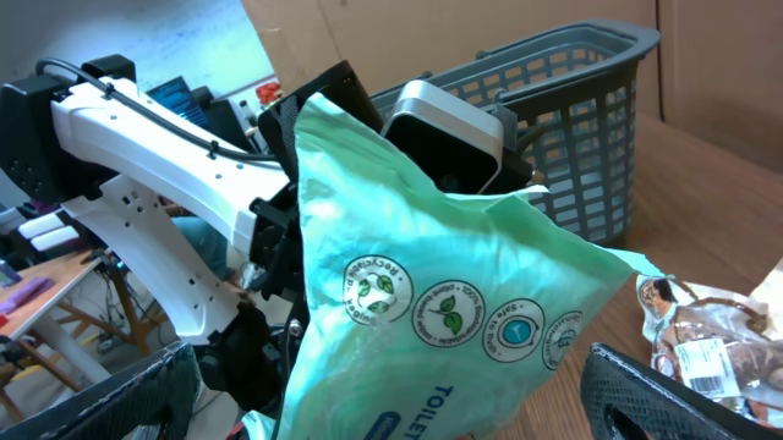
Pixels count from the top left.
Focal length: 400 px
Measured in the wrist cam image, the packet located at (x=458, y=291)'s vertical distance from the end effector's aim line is 1.0 in up.
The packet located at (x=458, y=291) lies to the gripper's right.
